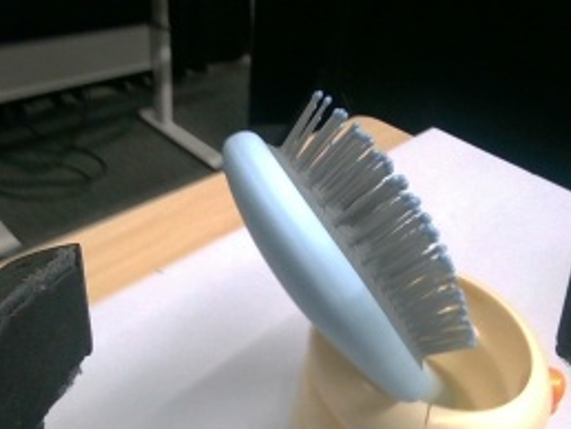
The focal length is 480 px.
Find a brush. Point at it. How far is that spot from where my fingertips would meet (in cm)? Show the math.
Where the fingertips would meet: pixel (322, 262), depth: about 11.4 cm
Brush: pixel (341, 228), depth: about 11.5 cm
Forward = object depth - fingertip depth = 11.5 - 11.4 = 0.1 cm
Right of the fingertips: about 0.5 cm
Down from the fingertips: about -0.8 cm
Distance = sqrt(forward^2 + right^2 + down^2) = sqrt(0.1^2 + 0.5^2 + (-0.8)^2) = 0.9 cm
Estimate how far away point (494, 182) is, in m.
0.507
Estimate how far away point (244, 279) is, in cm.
35.2
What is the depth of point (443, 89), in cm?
102.8
